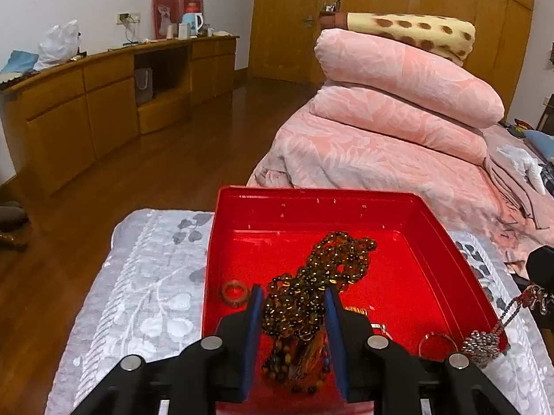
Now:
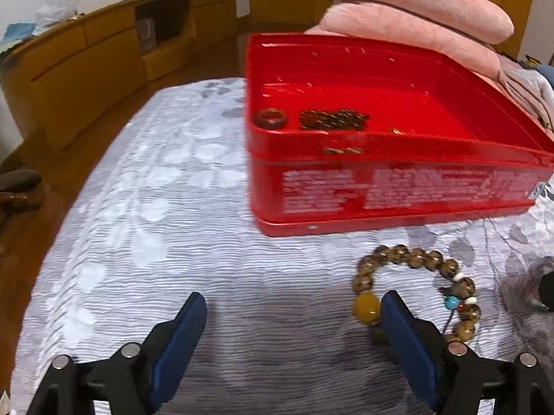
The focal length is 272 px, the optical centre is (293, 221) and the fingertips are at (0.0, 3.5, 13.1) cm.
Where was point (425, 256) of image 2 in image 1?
out of view
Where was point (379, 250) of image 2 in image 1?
out of view
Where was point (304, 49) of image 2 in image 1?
[275, 201]
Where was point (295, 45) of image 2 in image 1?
[265, 197]
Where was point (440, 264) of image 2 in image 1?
out of view
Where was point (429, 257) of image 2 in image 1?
out of view
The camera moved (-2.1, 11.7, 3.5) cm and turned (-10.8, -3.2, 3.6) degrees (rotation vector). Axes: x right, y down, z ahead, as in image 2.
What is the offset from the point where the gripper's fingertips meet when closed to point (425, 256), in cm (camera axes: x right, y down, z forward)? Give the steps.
Same point in image 1: out of view, so can't triangulate
Estimated depth ~ 14.1 cm
Right of the camera ~ 7.5 cm
Down from the camera ~ 2.0 cm
Offset = (right, down, depth) - fingertips = (7.5, 2.0, 14.1) - (0.0, 3.5, 13.1) = (7.5, -1.5, 1.0) cm
Between the fingers? no
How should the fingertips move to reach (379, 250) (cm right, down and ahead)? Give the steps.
Same point in image 1: out of view, so can't triangulate
Estimated depth ~ 14.5 cm
Right of the camera = (x - centre x) * depth / focal length = (379 - 293) * 14.5 / 272 = 4.6 cm
Down from the camera = (y - centre y) * depth / focal length = (250 - 221) * 14.5 / 272 = 1.5 cm
Offset = (right, down, depth) - fingertips = (4.6, 1.5, 14.5) - (0.0, 3.5, 13.1) = (4.6, -2.0, 1.4) cm
Between the fingers? no
